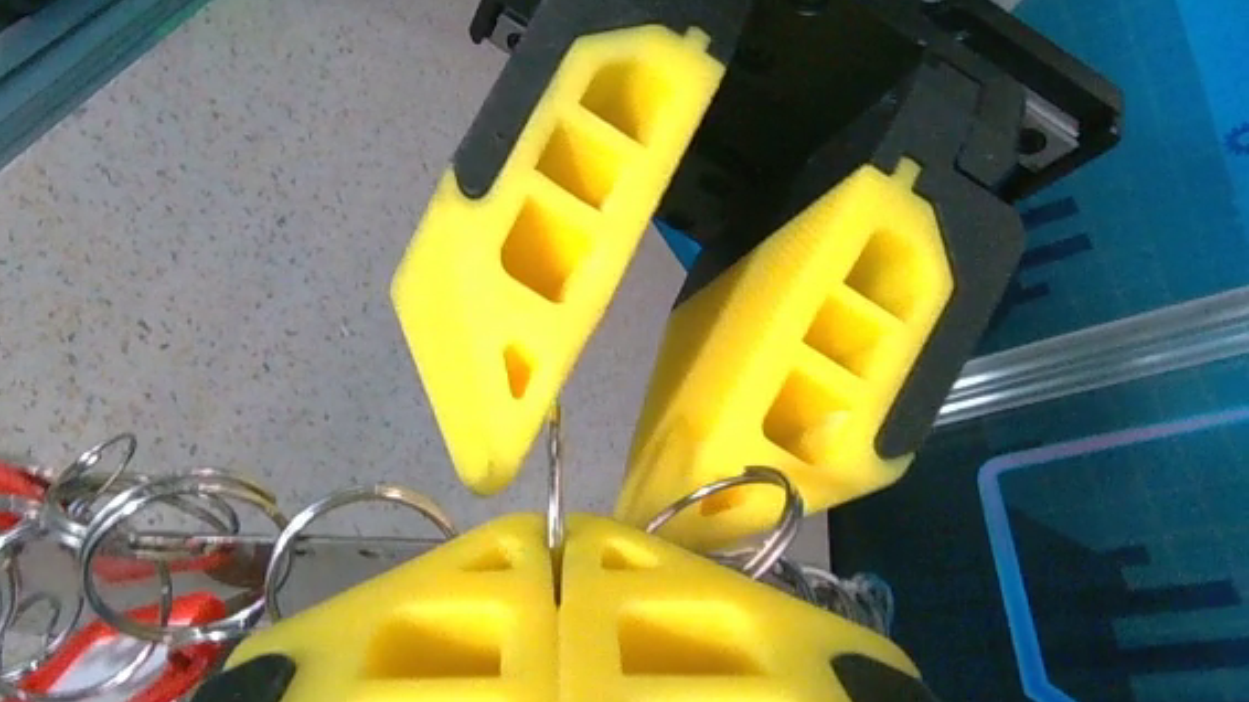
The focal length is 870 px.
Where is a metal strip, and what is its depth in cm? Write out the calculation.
Pixel: (1192, 334)
Opposite edges: (1086, 329), (1100, 387)
Span in the image = sqrt((1100 - 1086)^2 + (387 - 329)^2) = 60 px
True span: about 5.4 cm
Distance from the camera = focal length * true span / span in the image = 870 * 5.4 / 60 = 78.3 cm
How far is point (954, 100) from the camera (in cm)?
12.5
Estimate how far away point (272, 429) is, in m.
0.34
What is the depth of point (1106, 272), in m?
0.76
